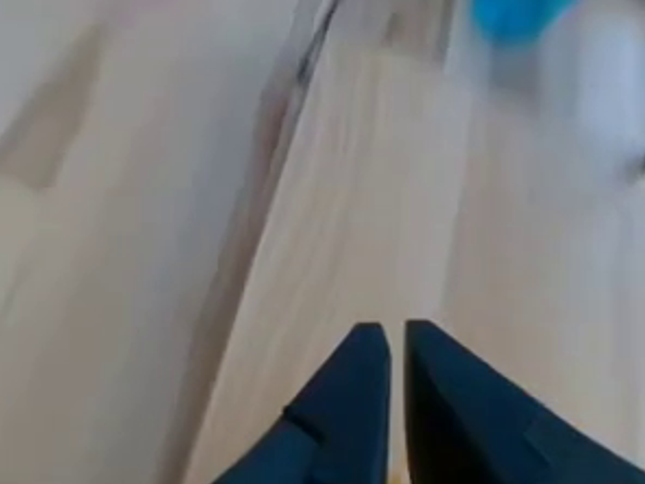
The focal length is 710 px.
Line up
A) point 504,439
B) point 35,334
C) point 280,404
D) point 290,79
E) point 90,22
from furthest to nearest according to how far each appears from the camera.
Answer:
point 290,79
point 90,22
point 35,334
point 280,404
point 504,439

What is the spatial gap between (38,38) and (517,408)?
1.140 feet

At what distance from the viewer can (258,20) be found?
0.415 m

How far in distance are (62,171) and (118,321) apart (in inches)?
3.06

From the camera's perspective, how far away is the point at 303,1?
0.434 metres

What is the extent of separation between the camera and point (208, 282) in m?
0.331

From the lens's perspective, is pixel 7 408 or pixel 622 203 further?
pixel 622 203

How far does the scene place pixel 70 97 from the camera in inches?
13.74

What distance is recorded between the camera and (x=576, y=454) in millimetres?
66

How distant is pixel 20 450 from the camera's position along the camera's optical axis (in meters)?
0.274

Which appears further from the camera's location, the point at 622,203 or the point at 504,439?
the point at 622,203

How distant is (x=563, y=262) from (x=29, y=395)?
25.2 cm

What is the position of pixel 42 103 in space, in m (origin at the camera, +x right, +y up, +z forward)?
(-0.135, 0.067, 0.342)

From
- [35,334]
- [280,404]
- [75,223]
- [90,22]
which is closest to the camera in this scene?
[280,404]

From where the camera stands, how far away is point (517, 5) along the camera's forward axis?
1.520 ft

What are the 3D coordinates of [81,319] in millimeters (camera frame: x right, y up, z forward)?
(-103, -33, 304)

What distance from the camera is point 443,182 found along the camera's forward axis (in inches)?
13.75

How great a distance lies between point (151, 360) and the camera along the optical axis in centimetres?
30.6

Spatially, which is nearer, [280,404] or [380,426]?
[380,426]

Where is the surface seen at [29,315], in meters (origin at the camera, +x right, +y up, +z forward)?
(-0.122, -0.030, 0.297)

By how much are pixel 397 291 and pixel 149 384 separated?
0.114 metres

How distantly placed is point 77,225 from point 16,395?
0.079m

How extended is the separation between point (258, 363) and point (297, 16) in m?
0.237
